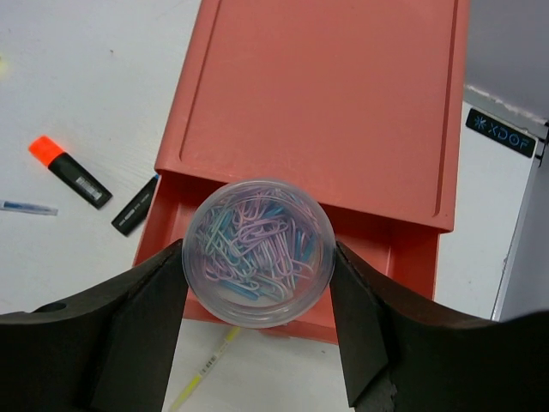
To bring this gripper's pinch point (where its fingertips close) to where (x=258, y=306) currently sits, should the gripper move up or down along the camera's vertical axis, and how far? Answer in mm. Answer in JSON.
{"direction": "down", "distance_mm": 24}

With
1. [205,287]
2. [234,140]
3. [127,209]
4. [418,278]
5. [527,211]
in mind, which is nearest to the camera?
[205,287]

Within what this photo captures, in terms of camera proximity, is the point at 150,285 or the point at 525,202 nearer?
the point at 150,285

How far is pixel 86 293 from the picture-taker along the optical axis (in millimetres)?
88

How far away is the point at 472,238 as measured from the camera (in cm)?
44.9

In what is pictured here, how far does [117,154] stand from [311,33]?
0.958 feet

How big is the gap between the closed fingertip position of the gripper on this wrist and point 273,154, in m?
0.072

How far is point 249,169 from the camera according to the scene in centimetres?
19.8

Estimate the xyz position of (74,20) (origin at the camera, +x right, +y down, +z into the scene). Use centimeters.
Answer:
(-26.1, -24.8, 43.2)

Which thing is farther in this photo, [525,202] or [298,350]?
[525,202]

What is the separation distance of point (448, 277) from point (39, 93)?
0.568m

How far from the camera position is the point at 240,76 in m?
0.207

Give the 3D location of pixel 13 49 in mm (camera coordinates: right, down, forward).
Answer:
(-327, -202, 416)

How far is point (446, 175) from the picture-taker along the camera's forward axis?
0.212 m

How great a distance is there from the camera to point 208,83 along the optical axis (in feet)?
0.668

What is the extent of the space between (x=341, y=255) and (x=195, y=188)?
15.6 centimetres

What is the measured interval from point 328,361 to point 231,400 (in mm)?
121

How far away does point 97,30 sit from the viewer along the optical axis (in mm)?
434

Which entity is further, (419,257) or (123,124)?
(123,124)

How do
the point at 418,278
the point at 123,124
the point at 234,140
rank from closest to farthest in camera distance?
the point at 234,140 → the point at 418,278 → the point at 123,124

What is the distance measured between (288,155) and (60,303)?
0.482ft

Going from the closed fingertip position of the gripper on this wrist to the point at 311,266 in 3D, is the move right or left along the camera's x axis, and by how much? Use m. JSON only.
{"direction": "right", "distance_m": 0.022}

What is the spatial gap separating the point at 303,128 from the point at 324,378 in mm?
313

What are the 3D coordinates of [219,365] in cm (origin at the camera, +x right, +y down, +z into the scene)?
(-6.3, 17.6, 38.1)

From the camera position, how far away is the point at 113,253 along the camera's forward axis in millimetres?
389

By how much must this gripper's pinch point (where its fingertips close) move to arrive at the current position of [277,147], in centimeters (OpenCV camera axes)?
(0.8, -5.5, 5.3)

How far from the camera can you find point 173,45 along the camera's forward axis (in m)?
0.443
